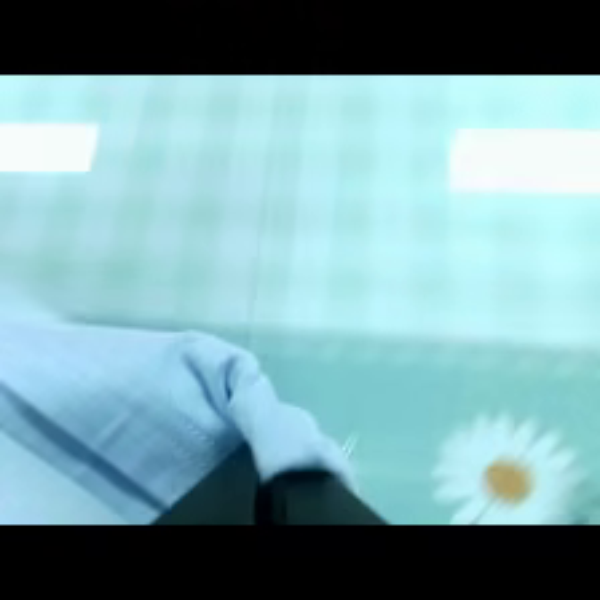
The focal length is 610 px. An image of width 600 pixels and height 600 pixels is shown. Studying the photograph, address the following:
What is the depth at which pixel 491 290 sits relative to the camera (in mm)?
604

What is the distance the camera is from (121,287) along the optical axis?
2.161ft

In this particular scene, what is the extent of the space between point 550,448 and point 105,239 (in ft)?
1.62

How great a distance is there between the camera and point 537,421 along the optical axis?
54.2 cm

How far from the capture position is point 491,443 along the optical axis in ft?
1.77

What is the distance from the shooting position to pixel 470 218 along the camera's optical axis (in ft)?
2.10

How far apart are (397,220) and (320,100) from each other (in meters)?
0.19

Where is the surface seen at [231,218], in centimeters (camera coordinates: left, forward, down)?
(3.2, 67.8, -12.7)

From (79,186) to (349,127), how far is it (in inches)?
12.68

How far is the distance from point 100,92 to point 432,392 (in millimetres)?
543

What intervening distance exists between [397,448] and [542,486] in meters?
0.12

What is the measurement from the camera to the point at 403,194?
662mm

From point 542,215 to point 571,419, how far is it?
21.6cm

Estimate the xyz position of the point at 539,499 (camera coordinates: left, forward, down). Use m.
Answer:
(-0.236, 0.521, 0.141)

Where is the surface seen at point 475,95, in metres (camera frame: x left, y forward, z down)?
(-0.241, 0.691, -0.268)

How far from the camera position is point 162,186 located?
70.7cm

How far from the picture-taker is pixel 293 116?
72.1 centimetres

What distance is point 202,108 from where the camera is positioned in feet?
2.44
